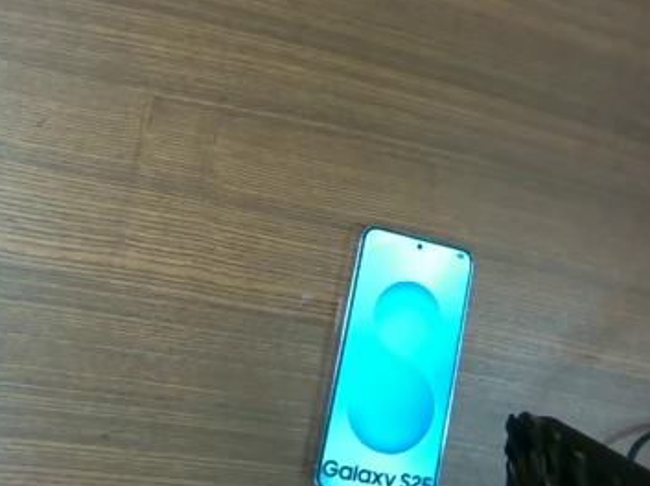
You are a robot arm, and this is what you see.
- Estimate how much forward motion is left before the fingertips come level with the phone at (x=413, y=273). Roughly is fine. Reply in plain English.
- Approximately 9 inches.
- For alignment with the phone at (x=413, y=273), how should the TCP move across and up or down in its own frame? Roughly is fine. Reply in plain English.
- The gripper should go 4 inches right and 4 inches down.
